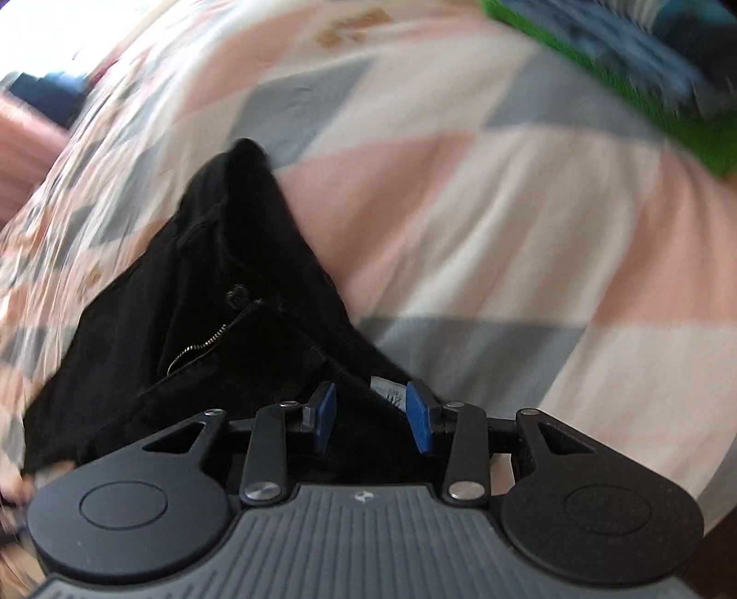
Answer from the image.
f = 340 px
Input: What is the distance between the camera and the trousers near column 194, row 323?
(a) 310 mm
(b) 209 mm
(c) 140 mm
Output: (b)
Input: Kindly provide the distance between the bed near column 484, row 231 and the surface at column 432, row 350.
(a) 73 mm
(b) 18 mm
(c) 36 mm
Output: (a)
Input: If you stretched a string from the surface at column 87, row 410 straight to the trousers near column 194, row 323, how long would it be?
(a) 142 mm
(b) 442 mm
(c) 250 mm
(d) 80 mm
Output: (c)
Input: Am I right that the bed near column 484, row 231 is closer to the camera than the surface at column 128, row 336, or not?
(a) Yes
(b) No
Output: (a)
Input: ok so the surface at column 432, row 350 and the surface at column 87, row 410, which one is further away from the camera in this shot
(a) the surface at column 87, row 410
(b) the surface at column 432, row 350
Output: (a)
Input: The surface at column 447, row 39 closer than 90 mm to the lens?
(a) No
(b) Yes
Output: (a)
